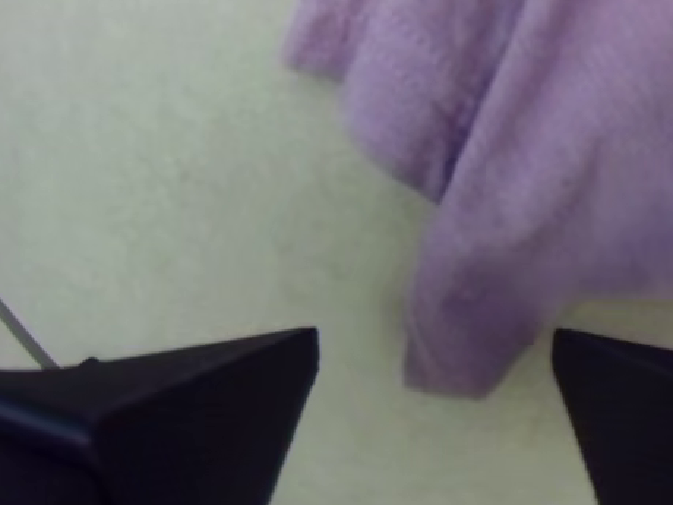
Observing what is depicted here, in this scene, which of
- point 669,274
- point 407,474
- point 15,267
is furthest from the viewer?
point 15,267

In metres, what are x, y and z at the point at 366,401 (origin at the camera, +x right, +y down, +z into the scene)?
(0.008, 0.047, 0.153)

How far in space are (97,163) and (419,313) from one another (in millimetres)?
115

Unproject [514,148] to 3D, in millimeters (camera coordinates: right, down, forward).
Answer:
(38, -22, 102)

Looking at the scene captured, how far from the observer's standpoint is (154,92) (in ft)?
0.442

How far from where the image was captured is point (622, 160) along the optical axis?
0.088 m

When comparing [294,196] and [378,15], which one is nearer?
[378,15]

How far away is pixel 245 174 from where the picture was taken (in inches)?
5.28

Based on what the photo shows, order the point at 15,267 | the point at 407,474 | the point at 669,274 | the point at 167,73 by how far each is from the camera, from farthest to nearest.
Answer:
the point at 15,267, the point at 407,474, the point at 167,73, the point at 669,274

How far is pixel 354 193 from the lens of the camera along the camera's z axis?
0.124 metres

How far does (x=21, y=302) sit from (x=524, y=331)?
0.743 ft

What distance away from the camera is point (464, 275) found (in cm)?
11.8

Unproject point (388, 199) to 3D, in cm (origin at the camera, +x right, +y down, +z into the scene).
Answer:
(1.3, -1.3, 12.2)

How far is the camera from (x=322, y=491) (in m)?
0.184

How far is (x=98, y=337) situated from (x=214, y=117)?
0.387 ft

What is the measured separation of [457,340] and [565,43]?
78 millimetres

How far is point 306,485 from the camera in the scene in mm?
186

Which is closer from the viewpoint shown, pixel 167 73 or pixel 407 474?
pixel 167 73

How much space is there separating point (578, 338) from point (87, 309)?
0.182m

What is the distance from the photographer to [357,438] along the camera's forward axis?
16.3 centimetres

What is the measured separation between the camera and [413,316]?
0.131m

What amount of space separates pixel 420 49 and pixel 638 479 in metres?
0.094

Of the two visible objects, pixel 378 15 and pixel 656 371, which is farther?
pixel 378 15
